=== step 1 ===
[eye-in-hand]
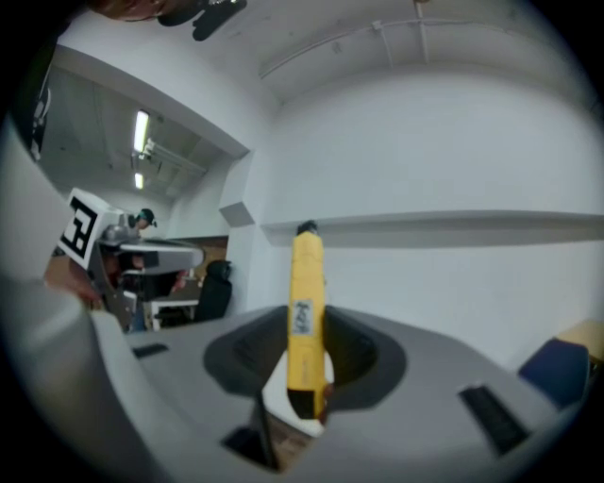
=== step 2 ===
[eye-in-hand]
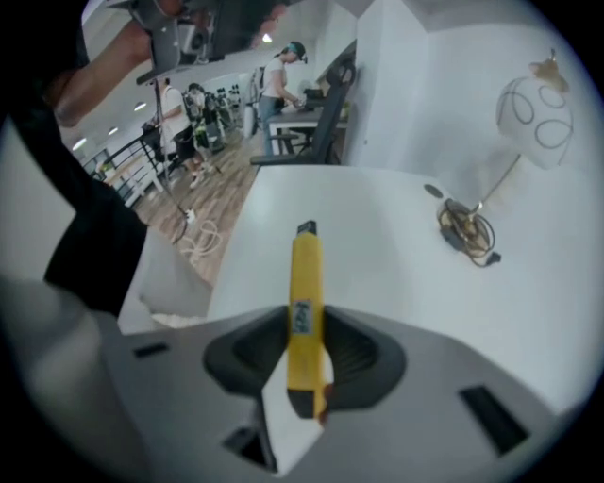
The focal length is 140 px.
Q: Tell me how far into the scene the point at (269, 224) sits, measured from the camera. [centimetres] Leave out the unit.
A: 25.1
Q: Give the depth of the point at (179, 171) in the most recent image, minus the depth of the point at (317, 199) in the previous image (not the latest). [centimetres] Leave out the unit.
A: 125.9
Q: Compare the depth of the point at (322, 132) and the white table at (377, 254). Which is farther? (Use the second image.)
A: point at (322, 132)
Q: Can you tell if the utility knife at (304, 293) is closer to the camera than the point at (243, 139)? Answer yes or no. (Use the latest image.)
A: Yes.
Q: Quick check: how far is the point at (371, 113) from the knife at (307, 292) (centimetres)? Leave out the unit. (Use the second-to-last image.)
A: 116.4
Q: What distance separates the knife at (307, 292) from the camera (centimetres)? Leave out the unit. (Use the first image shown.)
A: 11.1
